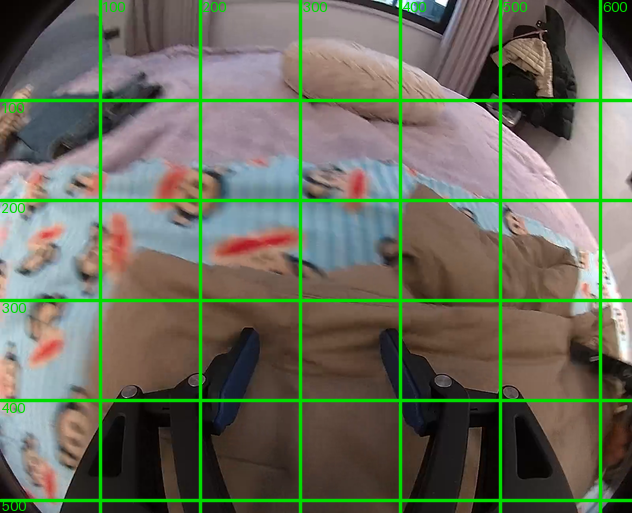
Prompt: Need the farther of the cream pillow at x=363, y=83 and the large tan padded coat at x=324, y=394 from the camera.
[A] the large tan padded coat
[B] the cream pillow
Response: [B] the cream pillow

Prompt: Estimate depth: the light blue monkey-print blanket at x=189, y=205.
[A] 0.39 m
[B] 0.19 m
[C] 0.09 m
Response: [B] 0.19 m

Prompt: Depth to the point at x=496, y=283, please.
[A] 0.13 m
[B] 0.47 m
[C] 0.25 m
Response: [A] 0.13 m

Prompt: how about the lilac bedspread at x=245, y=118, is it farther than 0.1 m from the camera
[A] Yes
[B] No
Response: [A] Yes

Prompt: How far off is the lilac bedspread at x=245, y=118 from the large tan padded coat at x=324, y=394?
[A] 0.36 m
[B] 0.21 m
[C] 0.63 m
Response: [A] 0.36 m

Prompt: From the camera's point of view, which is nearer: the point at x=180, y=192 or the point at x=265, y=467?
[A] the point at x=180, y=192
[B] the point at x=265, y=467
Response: [B] the point at x=265, y=467

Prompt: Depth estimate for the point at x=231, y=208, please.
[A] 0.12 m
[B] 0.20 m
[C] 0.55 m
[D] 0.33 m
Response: [B] 0.20 m

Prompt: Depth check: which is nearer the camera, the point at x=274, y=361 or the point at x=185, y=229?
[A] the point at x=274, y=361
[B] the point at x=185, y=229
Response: [A] the point at x=274, y=361

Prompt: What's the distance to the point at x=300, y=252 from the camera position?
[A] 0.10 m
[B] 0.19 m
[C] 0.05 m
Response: [B] 0.19 m

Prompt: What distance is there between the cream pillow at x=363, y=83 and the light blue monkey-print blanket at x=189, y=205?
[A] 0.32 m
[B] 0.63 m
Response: [A] 0.32 m

